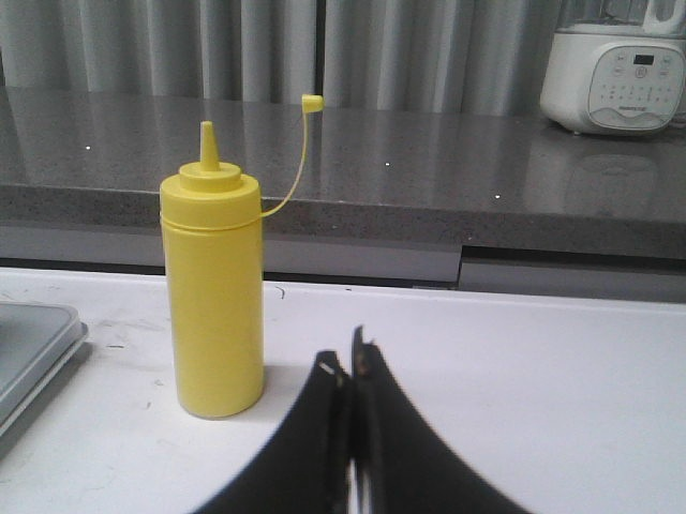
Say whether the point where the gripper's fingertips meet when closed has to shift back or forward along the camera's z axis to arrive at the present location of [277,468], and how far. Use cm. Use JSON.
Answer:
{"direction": "back", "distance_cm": 4.6}

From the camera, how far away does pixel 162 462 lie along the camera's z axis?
334mm

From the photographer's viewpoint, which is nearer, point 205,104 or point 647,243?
point 647,243

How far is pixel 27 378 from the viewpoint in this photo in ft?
1.158

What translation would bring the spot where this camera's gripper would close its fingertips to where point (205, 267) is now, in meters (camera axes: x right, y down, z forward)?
(-0.085, -0.018, 0.204)

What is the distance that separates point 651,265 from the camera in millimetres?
547

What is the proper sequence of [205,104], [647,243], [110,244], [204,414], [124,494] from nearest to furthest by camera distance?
[124,494], [204,414], [647,243], [110,244], [205,104]

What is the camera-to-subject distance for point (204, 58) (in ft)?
3.518

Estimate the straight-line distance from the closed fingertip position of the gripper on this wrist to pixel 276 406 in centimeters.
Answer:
28.7

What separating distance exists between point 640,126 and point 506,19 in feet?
1.164

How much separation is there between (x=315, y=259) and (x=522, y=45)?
2.402ft

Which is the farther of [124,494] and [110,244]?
[110,244]

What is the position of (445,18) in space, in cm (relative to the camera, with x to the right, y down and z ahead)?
(20.5, -43.9, 103.2)

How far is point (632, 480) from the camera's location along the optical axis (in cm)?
33.6

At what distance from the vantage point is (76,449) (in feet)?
1.117

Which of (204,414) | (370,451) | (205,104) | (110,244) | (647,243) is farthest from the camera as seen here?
(205,104)

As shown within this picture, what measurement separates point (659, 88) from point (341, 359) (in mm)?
890

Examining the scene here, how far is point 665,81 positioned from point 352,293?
61.7cm

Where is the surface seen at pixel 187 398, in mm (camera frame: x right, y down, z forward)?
(-107, 108, 370)

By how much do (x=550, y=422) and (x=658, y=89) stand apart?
2.131 feet

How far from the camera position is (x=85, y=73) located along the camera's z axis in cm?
110.9

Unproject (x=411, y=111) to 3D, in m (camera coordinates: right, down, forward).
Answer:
(0.147, -0.274, 1.092)

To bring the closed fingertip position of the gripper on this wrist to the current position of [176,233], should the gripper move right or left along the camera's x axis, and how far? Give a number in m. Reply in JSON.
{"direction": "left", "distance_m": 0.100}

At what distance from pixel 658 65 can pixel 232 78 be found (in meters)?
0.776

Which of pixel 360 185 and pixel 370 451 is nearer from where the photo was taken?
pixel 370 451

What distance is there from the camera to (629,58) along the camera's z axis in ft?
2.606

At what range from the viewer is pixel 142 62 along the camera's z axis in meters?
1.103
